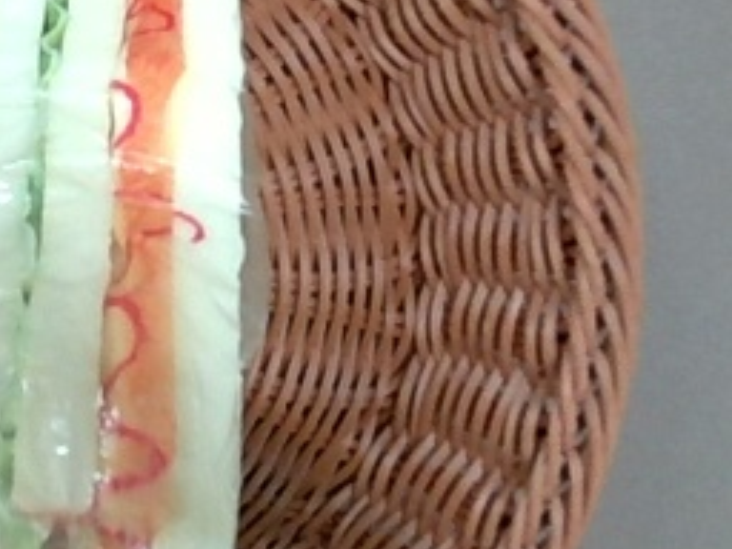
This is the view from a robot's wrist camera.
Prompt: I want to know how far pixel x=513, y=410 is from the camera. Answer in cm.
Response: Approx. 25.7 cm.

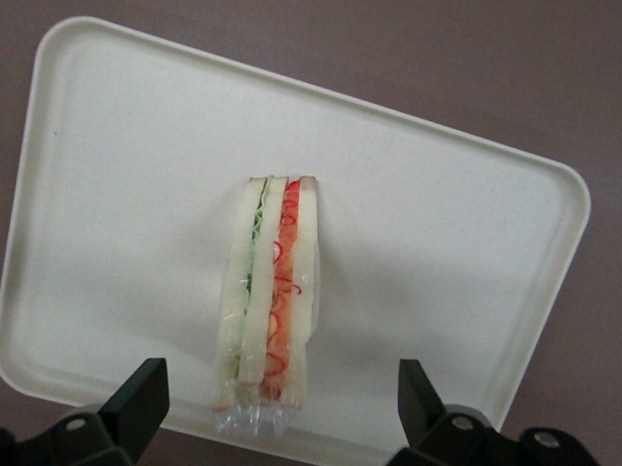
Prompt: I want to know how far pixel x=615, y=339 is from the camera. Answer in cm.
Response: Approx. 29.6 cm.

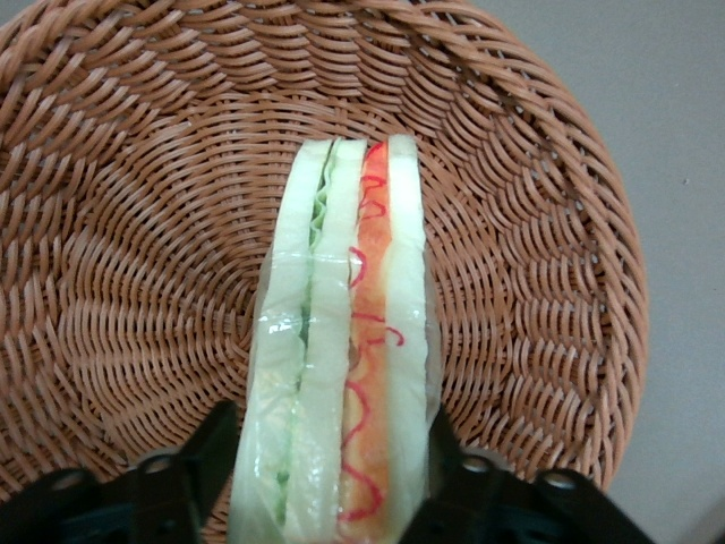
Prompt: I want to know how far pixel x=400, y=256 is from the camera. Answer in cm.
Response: Approx. 13.9 cm.

